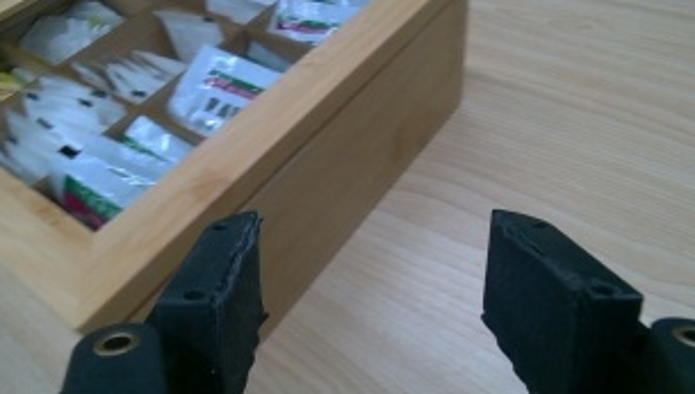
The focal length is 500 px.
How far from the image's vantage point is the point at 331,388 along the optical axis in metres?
0.199

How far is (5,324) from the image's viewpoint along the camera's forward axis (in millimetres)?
235

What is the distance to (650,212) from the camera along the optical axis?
23.8cm

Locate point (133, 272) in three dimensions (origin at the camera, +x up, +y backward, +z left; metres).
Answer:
(-0.021, -0.138, 0.061)

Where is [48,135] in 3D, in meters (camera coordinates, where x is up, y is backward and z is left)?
(0.028, -0.219, 0.135)

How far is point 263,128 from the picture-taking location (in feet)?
0.569

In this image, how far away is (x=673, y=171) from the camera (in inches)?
9.93

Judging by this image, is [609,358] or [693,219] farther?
[693,219]

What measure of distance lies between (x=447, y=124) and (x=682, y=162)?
12.0 centimetres

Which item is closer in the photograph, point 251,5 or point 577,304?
point 577,304

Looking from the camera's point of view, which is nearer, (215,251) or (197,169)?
(215,251)

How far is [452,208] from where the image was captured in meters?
0.252

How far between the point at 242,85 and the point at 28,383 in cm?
16.3

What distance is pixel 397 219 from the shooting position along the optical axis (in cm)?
25.2

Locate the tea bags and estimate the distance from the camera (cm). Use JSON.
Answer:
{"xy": [105, 85], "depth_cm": 23.6}

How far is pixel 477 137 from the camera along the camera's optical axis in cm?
28.4

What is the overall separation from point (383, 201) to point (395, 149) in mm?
28

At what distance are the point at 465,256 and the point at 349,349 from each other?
7.0 cm
